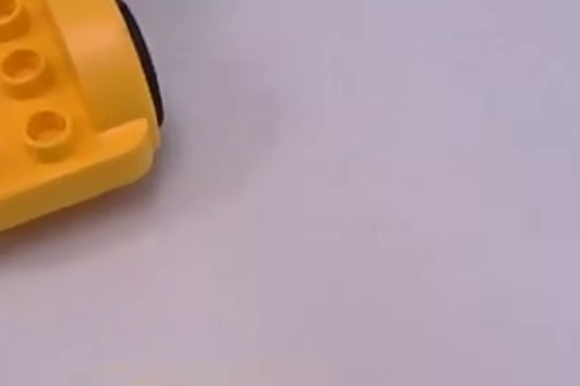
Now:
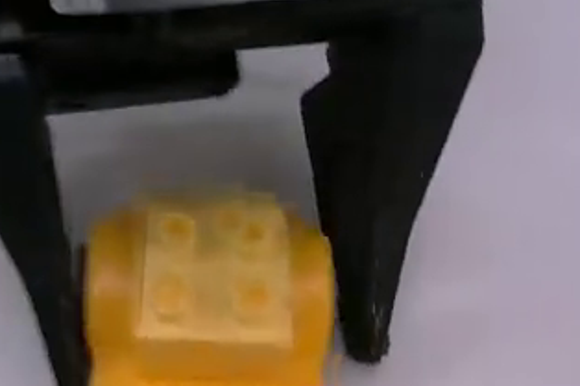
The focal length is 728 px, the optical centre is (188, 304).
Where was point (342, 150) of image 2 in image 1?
moved
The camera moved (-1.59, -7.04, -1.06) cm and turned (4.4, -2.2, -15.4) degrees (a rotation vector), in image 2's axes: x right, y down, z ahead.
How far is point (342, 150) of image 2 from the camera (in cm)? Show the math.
Match in image 1: it moved, so can't triangulate
Estimated depth ≈ 16.2 cm
